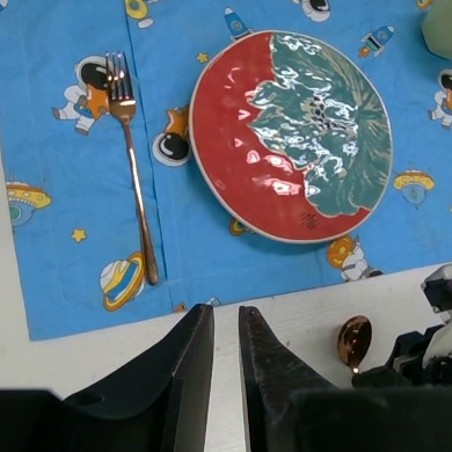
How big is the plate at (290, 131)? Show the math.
Physical size ~ 21.4 cm
Opposite edges: (226, 50), (357, 225)
Size in the image = sqrt((357 - 226)**2 + (225 - 50)**2) = 219 px
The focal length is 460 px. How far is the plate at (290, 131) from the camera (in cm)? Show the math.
Distance from the camera = focal length * physical size / size in the image = 460 * 21.4 / 219 = 44.9 cm
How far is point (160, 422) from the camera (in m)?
0.064
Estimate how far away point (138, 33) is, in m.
0.433
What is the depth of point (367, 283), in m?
0.479
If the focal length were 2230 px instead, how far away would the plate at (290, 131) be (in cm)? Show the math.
Distance from the camera = focal length * physical size / size in the image = 2230 * 21.4 / 219 = 217.9 cm
